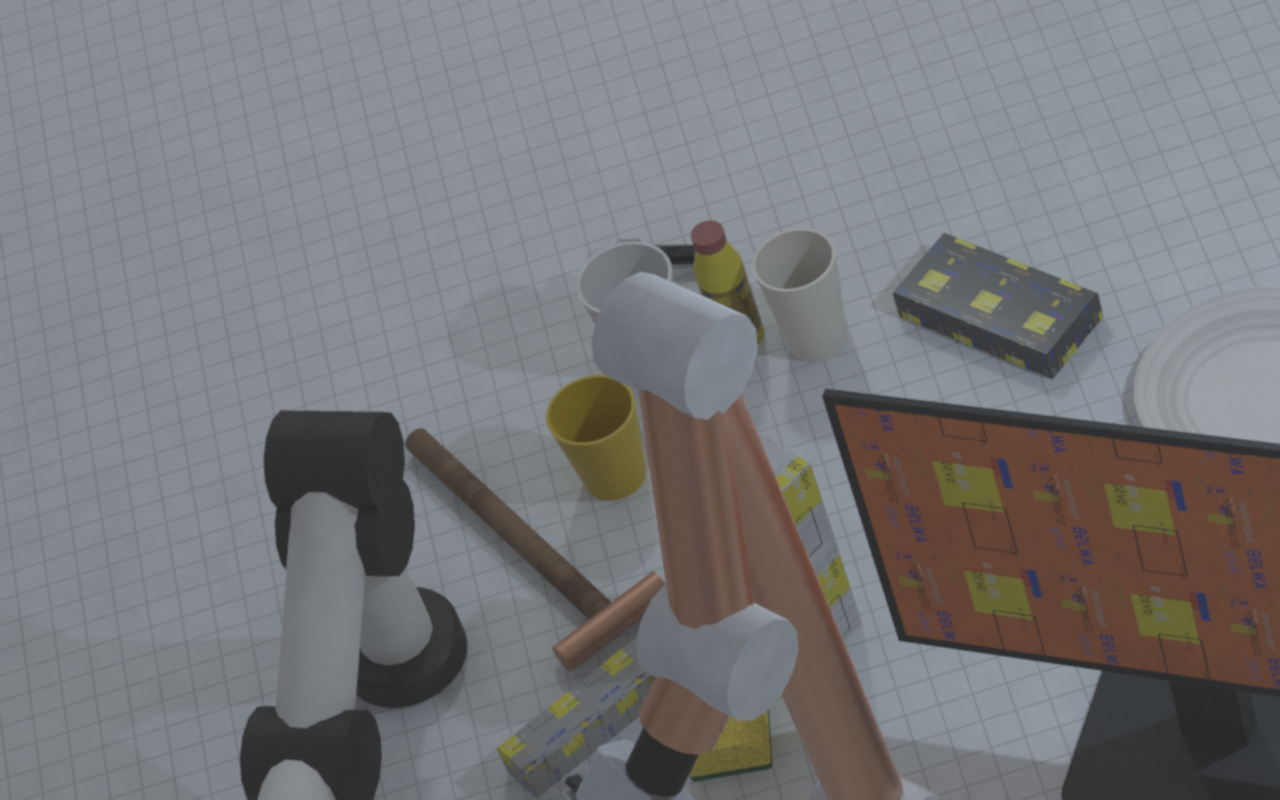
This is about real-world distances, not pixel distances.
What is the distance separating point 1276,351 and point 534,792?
0.751 metres

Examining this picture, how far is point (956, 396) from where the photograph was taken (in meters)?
3.542

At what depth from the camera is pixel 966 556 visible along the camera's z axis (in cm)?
312.7

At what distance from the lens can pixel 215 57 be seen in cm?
407.5

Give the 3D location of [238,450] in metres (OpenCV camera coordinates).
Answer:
(-0.371, 0.047, 3.708)

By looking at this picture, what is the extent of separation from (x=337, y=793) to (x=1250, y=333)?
0.893 meters

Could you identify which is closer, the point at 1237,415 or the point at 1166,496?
the point at 1166,496

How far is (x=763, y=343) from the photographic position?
3.638 metres

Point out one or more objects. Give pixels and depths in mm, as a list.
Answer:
- cup (599, 435): 3576 mm

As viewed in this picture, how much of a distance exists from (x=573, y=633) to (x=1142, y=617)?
55.4 centimetres

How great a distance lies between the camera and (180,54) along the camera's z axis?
4090 mm

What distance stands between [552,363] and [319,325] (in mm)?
248

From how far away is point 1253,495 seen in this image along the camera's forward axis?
9.644ft

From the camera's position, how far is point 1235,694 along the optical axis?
10.383 feet

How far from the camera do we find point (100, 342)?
384.4 cm

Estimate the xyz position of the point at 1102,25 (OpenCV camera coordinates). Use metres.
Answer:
(0.438, -0.355, 3.801)

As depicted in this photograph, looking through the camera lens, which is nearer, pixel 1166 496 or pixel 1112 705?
pixel 1166 496

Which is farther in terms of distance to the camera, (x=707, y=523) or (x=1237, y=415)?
(x=1237, y=415)
